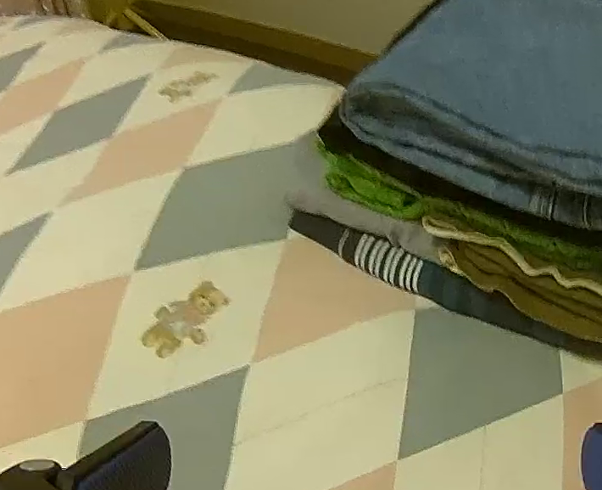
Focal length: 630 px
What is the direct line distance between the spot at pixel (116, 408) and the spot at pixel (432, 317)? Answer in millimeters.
277 millimeters
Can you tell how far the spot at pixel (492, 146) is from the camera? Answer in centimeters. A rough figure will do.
37 centimeters
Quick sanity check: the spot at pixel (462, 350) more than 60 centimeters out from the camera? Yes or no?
no
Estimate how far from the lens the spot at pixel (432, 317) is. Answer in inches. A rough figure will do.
20 inches
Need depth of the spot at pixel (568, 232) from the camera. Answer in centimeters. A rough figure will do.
41 centimeters
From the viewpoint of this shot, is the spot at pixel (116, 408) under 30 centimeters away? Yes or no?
no
